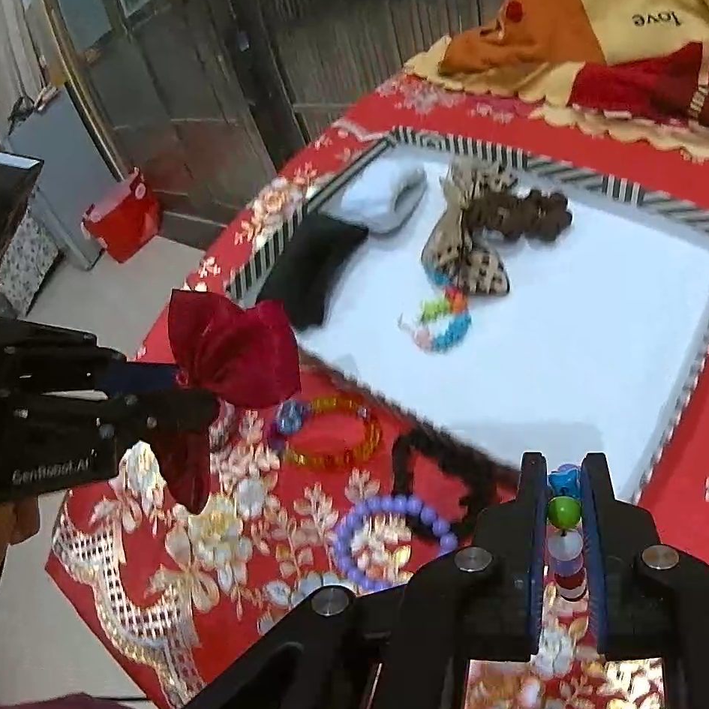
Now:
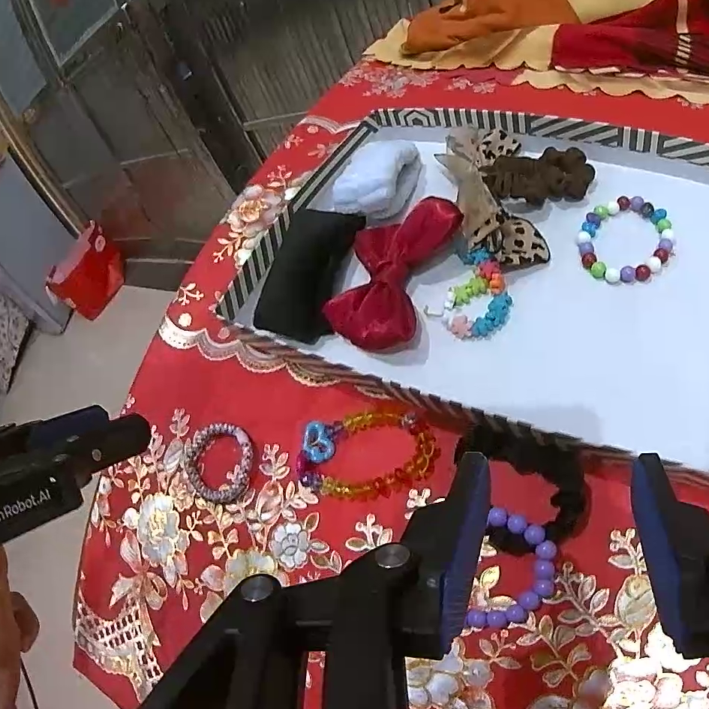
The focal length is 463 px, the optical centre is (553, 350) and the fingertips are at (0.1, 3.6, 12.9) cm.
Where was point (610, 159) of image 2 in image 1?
[593, 204]
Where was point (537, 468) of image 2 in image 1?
[459, 473]
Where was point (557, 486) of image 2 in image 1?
[468, 491]
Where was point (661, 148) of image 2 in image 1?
[641, 201]
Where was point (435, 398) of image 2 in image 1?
[382, 397]
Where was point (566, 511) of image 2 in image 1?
[471, 513]
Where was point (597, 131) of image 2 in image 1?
[585, 177]
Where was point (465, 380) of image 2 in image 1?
[415, 386]
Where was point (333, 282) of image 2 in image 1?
[327, 282]
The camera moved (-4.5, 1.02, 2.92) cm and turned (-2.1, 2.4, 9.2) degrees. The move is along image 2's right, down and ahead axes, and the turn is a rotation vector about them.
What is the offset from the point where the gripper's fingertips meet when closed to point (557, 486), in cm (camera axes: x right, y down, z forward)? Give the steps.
Match in image 1: (468, 491)
Lens distortion: small
With the camera's turn undone = (468, 491) rotated by (2.1, -2.4, -9.2) degrees = (471, 487)
Shift in x = 471 − 557 = -86 px
Pixels from centre = 471 − 553 = -82 px
Depth = (focal length × move right − pixels from centre × move ahead) / shift = (463 × (-4.5) − (-82) × 2.92) / (-86) = (-2083.5 − (-239.44)) / (-86) = -1844.06 / (-86) = 21.4 cm
Right of the camera ≈ 0.2 cm
Down from the camera ≈ 6.5 cm
Offset = (right, down, depth) − fingertips = (0.2, 6.5, 21.4) − (0.1, 3.6, 12.9) = (0.1, 2.9, 8.5) cm
Between the fingers? no
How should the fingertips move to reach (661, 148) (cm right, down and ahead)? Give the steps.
Match in image 1: (641, 201)
Lens distortion: too large to triangulate
Estimated depth ≈ 30.4 cm
Right of the camera ≈ 7.7 cm
Down from the camera ≈ -14.4 cm
Offset = (right, down, depth) − fingertips = (7.7, -14.4, 30.4) − (0.1, 3.6, 12.9) = (7.6, -18.0, 17.5) cm
Between the fingers? no
